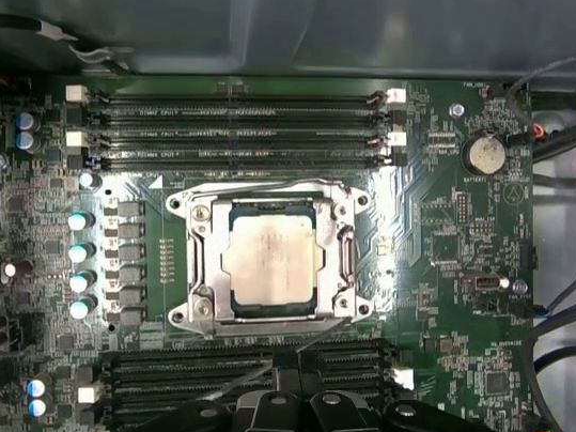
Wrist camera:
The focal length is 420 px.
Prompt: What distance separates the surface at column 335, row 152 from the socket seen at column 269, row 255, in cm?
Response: about 6.2 cm

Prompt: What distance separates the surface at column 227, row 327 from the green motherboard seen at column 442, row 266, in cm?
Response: about 11.8 cm

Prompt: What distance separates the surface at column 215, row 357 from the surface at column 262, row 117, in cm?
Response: about 12.2 cm

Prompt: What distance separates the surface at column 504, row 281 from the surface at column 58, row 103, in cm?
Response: about 24.2 cm

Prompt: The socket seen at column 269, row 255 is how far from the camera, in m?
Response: about 0.208 m

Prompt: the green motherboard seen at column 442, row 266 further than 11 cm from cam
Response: yes

